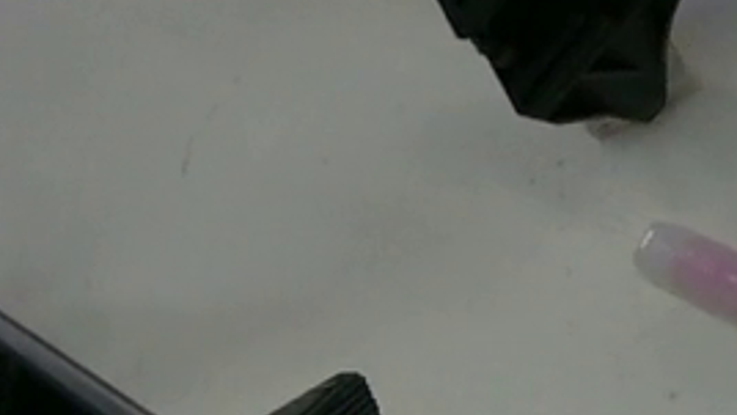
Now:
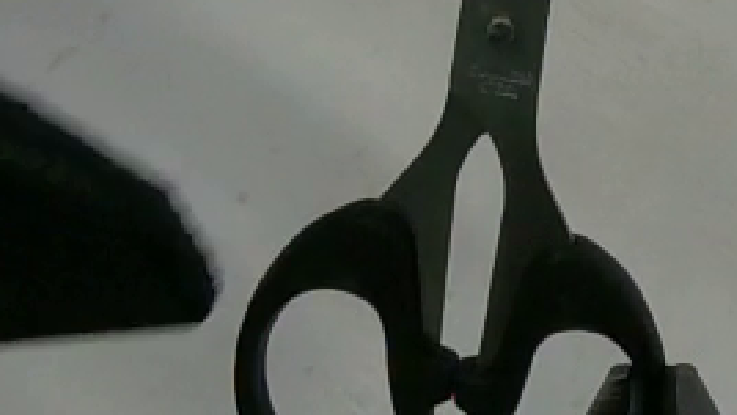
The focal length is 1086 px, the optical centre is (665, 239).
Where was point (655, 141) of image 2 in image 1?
hidden
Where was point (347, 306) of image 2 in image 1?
[394, 211]
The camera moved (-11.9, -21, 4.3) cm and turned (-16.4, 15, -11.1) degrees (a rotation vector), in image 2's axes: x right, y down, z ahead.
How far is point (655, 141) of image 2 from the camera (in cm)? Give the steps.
Match in image 1: hidden, so can't triangulate
Estimated depth ≈ 38.8 cm
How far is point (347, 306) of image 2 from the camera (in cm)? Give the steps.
Match in image 1: (394, 211)
Lens distortion: small
With the camera's turn undone = (394, 211) rotated by (16.4, -15, 11.1) degrees = (81, -227)
Disparity in y = -227 - 306 = -533 px
Pixels from centre = -227 - 239 = -466 px
Depth = (focal length × move down - pixels from centre × move ahead) / disparity = (1086 × (-21) - (-466) × 4.3) / (-533) = (-22806 - (-2003.8)) / (-533) = -20802.2 / (-533) = 39.0 cm
